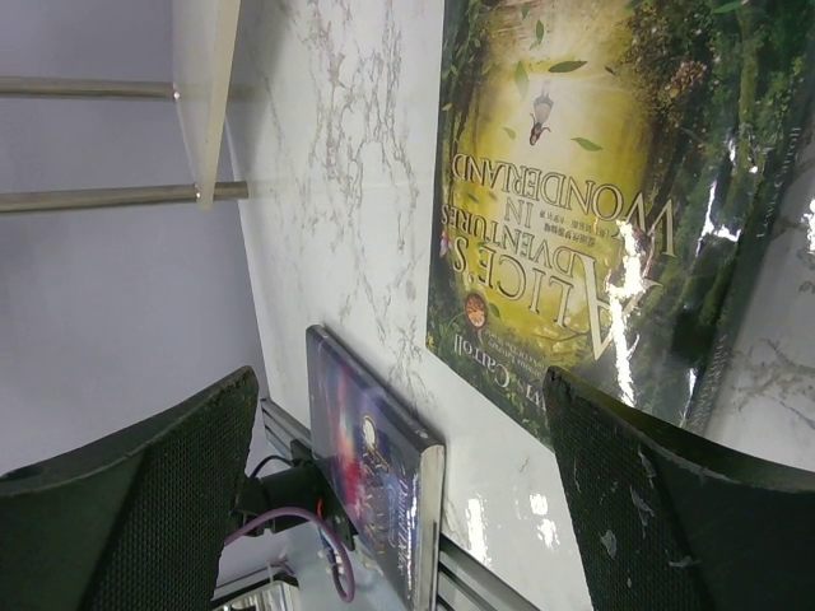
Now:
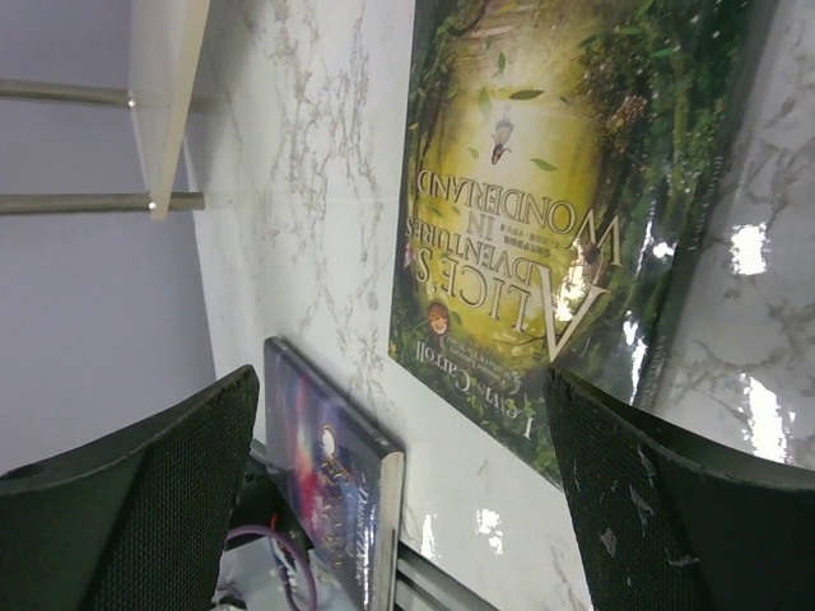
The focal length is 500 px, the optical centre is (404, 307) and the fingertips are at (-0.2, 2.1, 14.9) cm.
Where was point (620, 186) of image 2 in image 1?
[674, 166]
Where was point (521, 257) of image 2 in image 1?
[563, 246]
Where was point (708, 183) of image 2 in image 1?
[781, 160]
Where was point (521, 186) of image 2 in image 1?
[562, 168]
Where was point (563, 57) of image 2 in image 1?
[608, 22]
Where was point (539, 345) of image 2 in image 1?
[582, 341]
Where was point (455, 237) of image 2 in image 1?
[492, 224]
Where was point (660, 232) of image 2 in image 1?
[721, 217]
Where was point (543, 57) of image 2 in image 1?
[585, 23]
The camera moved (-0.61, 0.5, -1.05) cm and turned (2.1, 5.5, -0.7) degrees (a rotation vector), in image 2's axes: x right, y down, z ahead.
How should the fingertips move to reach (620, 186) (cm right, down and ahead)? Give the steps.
Same point in image 1: (674, 166)
Lens distortion: small
With the camera's turn undone = (674, 166) rotated by (-2.1, -5.5, 0.7) degrees = (614, 194)
Parallax in y = 194 − 186 = 8 px, too small to triangulate
Depth by eye ≈ 15.8 cm
Right of the camera = (x − centre x) × depth / focal length = (620 − 404) × 15.8 / 500 = 6.8 cm
Down from the camera = (y − centre y) × depth / focal length = (186 − 307) × 15.8 / 500 = -3.8 cm
From the fingertips = (right, down, depth) − fingertips = (6.8, -3.8, 15.8) − (-0.2, 2.1, 14.9) = (7.0, -5.9, 0.9) cm
Between the fingers? no
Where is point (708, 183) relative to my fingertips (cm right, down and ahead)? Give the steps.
Same point in image 1: (781, 160)
Lens distortion: small
With the camera's turn undone = (781, 160) rotated by (-2.1, -5.5, 0.7) degrees = (709, 192)
Parallax in y = 192 − 183 = 9 px, too small to triangulate
Depth by eye ≈ 14.2 cm
Right of the camera = (x − centre x) × depth / focal length = (708 − 404) × 14.2 / 500 = 8.6 cm
Down from the camera = (y − centre y) × depth / focal length = (183 − 307) × 14.2 / 500 = -3.5 cm
From the fingertips = (right, down, depth) − fingertips = (8.6, -3.5, 14.2) − (-0.2, 2.1, 14.9) = (8.8, -5.6, -0.7) cm
Between the fingers? no
